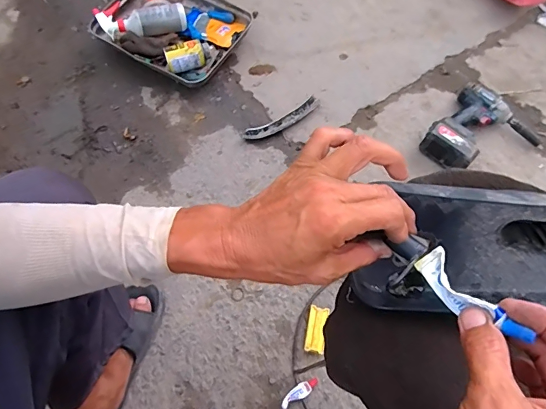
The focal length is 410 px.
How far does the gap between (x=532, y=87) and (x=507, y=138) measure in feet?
0.623

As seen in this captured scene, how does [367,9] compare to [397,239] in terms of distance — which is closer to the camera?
[397,239]

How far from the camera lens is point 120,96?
3.309 feet

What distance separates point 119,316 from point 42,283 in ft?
1.042

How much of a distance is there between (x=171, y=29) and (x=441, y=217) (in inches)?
36.42

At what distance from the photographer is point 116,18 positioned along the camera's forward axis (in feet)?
3.412

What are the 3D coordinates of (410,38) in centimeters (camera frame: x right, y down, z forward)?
(38.1, -46.3, 111.1)

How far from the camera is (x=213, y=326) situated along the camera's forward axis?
2.635 feet

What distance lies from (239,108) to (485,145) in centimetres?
60.7

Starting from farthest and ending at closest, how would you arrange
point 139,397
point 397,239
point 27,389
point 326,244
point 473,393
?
point 139,397, point 27,389, point 397,239, point 326,244, point 473,393

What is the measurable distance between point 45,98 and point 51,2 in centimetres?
36.5

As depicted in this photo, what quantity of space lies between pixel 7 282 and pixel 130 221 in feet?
0.327

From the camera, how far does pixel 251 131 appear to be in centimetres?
96.8

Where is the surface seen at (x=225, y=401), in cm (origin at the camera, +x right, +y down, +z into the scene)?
(-8.6, 34.9, 75.5)

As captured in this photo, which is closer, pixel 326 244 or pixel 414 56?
pixel 326 244

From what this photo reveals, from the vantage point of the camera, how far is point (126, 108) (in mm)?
997

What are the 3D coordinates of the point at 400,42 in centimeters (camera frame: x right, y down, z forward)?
(35.0, -44.9, 110.5)

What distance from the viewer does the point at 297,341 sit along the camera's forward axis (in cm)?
79.1

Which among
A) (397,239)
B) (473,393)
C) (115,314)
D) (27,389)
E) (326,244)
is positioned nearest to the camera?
(473,393)

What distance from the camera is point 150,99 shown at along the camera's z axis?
101.3cm

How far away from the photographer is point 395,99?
3.414ft

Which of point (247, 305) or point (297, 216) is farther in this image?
point (247, 305)

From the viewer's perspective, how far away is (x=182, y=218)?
328 millimetres
